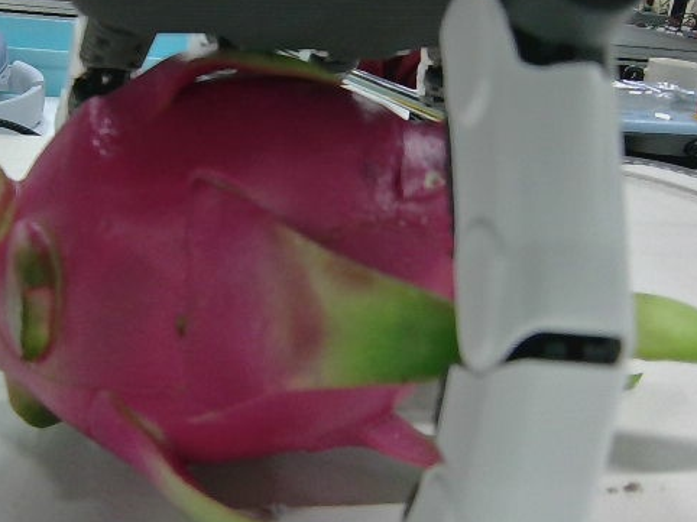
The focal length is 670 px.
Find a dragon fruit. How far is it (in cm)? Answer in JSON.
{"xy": [210, 278], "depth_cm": 11.6}
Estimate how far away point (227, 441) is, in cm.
12.2
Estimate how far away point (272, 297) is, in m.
0.112
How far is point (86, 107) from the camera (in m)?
0.135
